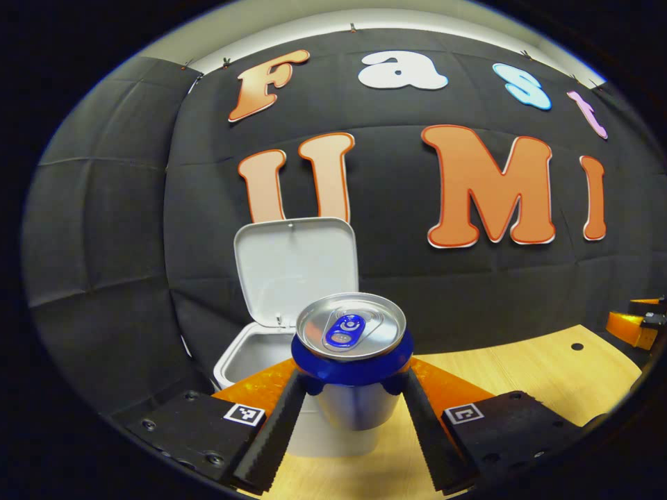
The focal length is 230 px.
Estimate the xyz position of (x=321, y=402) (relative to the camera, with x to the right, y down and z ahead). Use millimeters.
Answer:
(-11, 111, 112)

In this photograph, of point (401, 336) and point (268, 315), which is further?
point (268, 315)

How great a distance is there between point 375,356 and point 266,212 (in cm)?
55.6

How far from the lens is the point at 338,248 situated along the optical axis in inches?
14.68

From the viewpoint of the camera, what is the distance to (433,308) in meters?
0.527

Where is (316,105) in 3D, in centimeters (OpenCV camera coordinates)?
(-5.8, -45.6, 49.5)

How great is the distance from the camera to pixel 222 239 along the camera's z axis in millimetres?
621

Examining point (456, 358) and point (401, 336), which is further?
point (456, 358)

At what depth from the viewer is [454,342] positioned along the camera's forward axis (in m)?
0.554

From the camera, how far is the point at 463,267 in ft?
1.553

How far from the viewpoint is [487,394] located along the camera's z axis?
0.210ft

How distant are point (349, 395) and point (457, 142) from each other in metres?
0.550

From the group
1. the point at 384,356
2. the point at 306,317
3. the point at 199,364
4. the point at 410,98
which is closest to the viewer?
the point at 384,356

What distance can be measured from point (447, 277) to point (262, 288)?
42.3 cm

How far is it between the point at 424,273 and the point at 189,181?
77.3cm

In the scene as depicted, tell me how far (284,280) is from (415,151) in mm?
419

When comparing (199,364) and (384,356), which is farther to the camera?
(199,364)

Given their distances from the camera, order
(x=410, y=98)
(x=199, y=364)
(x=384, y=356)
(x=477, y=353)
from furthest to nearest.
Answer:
(x=199, y=364), (x=477, y=353), (x=410, y=98), (x=384, y=356)

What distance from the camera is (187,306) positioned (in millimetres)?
623

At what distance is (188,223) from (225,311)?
1.136 ft

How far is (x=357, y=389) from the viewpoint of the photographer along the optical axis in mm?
91

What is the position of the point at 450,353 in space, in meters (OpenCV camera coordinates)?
(0.375, 0.385, 0.581)

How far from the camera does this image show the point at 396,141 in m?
0.446
